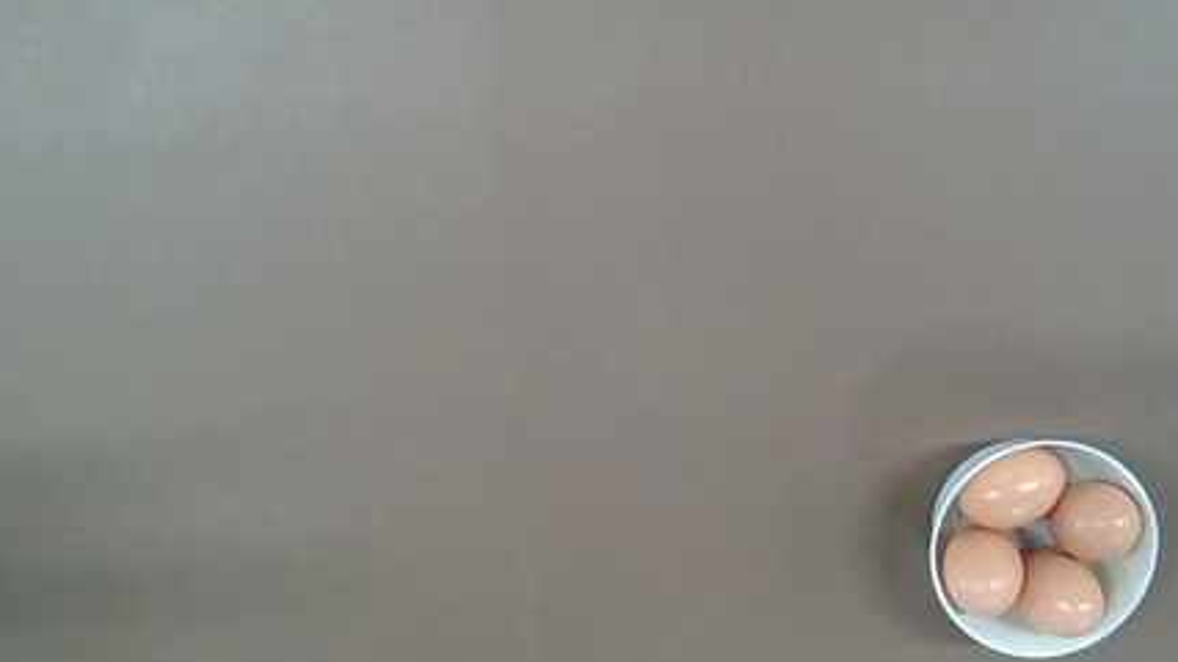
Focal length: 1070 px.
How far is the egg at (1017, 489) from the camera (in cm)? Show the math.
Real size ≈ 5.6 cm
Edges: (966, 515), (1062, 467)
Apparent size = √((1062 - 966)² + (515 - 467)²) = 107 px
Distance from the camera = focal length × real size / apparent size = 1070 × 5.6 / 107 = 56.0 cm
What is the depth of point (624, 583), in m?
0.60
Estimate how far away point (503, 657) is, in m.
0.61
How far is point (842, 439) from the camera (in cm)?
58.7
